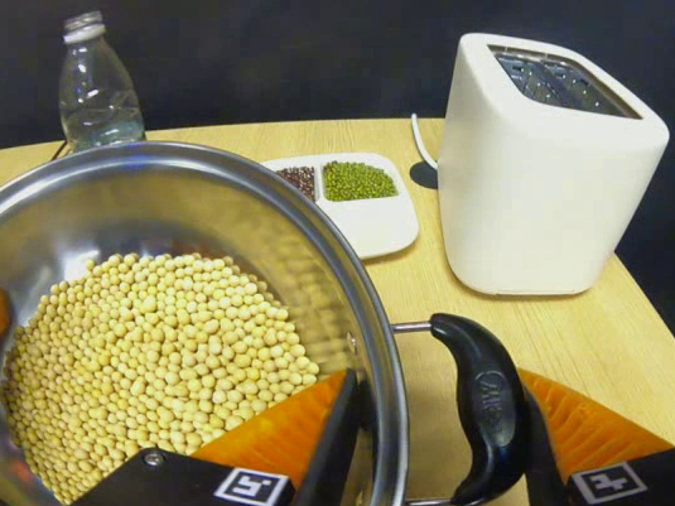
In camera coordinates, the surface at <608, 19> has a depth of 41 cm.
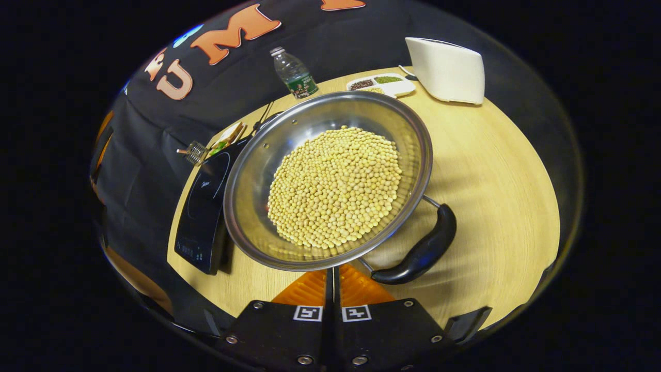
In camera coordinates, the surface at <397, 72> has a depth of 37 cm.
